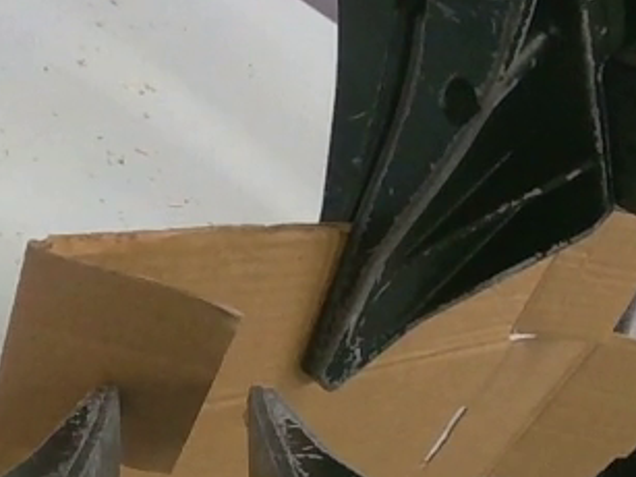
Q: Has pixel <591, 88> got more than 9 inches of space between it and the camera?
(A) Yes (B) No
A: (B) No
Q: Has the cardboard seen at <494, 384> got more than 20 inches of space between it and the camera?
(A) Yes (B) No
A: (B) No
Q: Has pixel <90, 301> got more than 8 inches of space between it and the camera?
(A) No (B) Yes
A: (A) No
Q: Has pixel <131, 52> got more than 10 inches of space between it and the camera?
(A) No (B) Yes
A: (B) Yes
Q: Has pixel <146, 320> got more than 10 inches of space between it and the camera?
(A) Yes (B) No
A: (B) No
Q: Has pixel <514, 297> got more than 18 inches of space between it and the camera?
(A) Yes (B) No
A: (B) No
